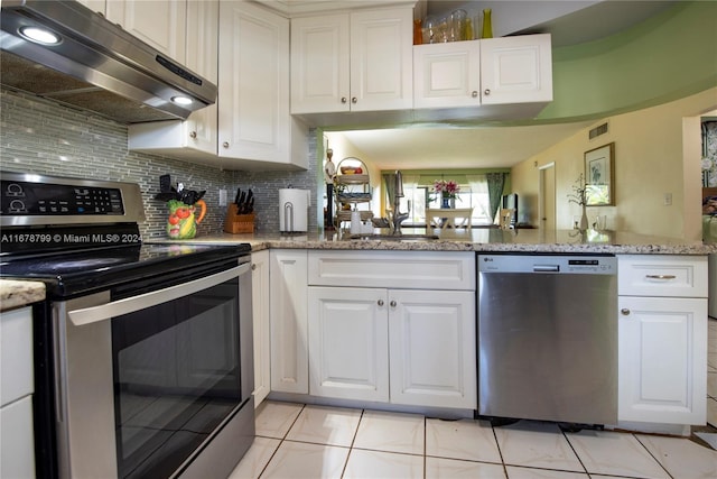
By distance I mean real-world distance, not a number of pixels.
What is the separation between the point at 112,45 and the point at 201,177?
3.63ft

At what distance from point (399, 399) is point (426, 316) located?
1.34 feet

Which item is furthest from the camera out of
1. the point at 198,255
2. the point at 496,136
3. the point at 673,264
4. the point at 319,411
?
the point at 496,136

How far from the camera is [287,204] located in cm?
206

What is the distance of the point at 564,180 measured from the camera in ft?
18.7

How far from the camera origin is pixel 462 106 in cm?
193

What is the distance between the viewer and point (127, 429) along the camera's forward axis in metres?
0.85

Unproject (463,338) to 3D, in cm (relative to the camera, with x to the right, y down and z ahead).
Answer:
(46, 43, 153)

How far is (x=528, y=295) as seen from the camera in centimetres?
145

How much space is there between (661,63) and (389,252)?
241cm

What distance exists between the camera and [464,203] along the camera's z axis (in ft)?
33.7

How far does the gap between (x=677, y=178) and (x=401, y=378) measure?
3363 millimetres

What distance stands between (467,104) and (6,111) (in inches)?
76.6

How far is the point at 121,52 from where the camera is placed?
1054mm

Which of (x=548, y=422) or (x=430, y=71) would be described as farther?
(x=430, y=71)

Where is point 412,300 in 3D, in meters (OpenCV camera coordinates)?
(0.24, 0.27, 1.56)

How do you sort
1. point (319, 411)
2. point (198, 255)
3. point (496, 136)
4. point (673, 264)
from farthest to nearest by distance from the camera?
point (496, 136), point (319, 411), point (673, 264), point (198, 255)

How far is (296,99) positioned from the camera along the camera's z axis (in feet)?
6.68

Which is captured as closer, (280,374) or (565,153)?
(280,374)

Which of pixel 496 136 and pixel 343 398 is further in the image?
pixel 496 136

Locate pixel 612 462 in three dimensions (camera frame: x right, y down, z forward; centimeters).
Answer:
(97, 85, 133)

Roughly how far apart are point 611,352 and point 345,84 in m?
1.84

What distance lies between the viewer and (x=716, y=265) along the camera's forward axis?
3244mm
